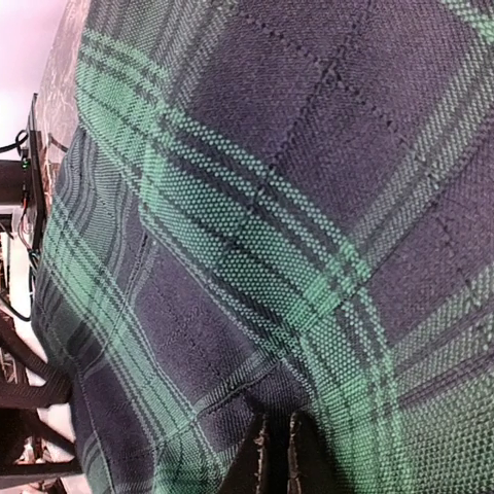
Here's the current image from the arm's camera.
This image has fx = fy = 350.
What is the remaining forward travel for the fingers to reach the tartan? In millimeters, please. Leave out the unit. 11
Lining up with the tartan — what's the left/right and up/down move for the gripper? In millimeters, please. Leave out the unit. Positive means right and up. [13, 61]
